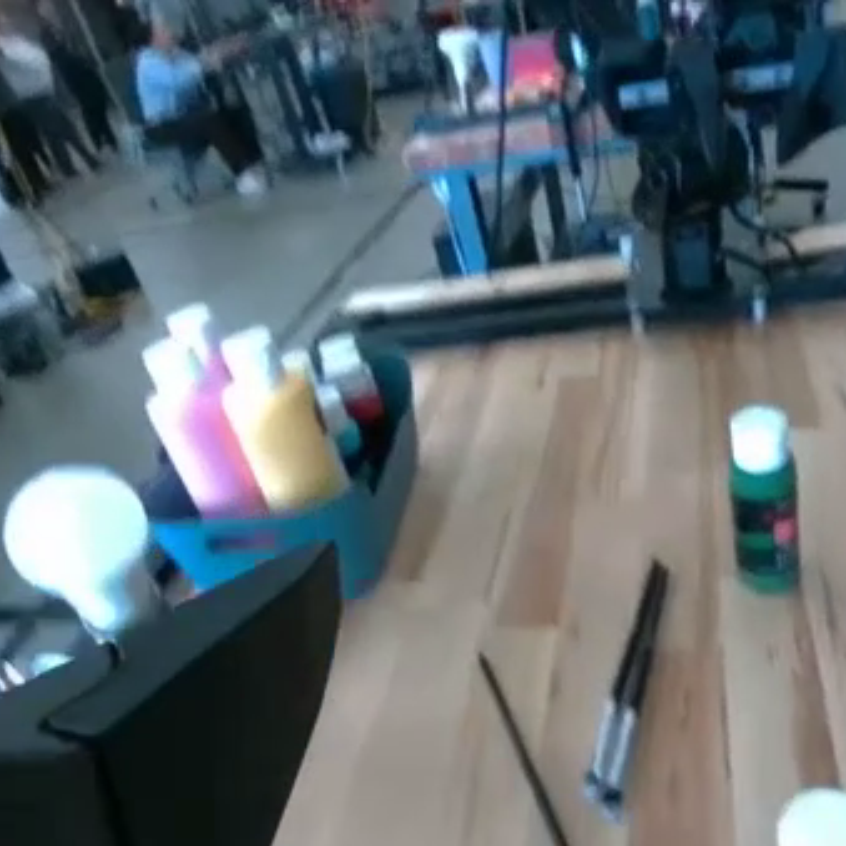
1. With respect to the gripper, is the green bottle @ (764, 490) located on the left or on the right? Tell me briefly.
Hmm, right.
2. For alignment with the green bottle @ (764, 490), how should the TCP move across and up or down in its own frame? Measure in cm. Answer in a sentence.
The gripper should go 10.0 centimetres to the right and 9.6 centimetres down.
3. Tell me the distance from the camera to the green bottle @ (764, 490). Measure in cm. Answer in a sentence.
It's roughly 39.7 centimetres from the lens.
